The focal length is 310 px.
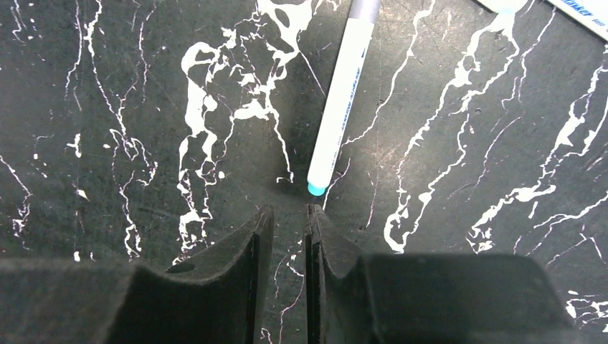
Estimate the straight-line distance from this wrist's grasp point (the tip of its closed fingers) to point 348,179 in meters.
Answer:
0.05

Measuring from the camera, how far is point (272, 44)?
0.512ft

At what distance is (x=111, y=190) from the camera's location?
0.659 ft

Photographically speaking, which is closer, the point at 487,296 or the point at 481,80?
the point at 487,296

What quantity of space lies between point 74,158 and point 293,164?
0.14 m

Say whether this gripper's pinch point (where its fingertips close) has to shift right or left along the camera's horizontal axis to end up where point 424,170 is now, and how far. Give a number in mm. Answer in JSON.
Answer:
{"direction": "right", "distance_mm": 77}

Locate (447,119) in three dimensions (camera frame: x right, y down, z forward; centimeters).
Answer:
(7.6, -3.0, 16.4)

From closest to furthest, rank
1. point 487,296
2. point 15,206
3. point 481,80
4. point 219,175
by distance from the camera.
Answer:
1. point 487,296
2. point 481,80
3. point 219,175
4. point 15,206

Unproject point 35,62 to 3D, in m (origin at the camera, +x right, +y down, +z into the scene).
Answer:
(-0.149, -0.062, 0.170)

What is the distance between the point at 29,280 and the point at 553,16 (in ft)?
0.65

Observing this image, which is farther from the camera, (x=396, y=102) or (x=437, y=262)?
(x=396, y=102)

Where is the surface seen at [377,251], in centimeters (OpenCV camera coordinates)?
(4.8, 4.9, 20.2)

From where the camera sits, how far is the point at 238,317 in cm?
9.1

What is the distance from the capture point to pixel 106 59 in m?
0.17

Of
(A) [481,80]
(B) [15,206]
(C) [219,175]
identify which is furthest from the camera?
(B) [15,206]

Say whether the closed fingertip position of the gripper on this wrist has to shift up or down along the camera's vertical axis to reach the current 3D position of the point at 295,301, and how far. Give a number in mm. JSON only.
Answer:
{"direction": "down", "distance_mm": 75}

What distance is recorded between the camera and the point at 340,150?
0.578 feet

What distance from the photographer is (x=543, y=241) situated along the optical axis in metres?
0.19

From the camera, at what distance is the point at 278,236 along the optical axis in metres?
0.20

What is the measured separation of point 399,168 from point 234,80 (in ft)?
0.34

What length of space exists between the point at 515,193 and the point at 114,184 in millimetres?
245

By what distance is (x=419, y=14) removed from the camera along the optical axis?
14.5 centimetres

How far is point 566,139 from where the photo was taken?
163mm

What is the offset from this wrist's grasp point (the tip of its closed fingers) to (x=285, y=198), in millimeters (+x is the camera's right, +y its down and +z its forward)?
(-4, -3, 43)

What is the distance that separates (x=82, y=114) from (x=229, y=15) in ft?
0.35

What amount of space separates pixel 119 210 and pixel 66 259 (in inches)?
2.75

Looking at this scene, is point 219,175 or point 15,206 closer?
point 219,175
